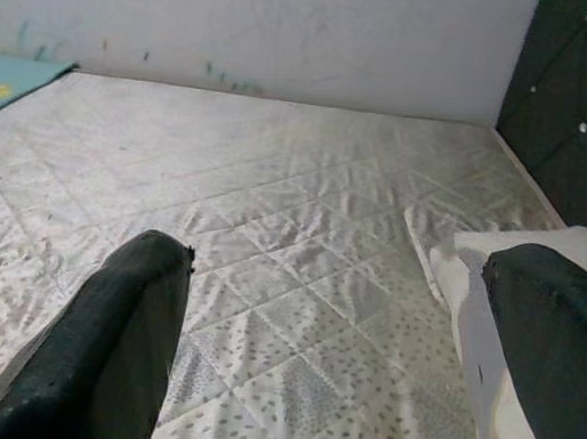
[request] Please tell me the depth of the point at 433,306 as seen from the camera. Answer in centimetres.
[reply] roughly 68.4 cm
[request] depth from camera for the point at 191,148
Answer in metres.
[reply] roughly 1.026 m
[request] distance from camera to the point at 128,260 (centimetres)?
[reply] roughly 8.2 cm
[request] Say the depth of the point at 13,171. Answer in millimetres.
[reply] roughly 876 mm
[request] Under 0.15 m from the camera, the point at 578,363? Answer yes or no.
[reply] yes
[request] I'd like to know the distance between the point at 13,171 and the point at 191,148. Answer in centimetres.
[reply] roughly 33.8 cm
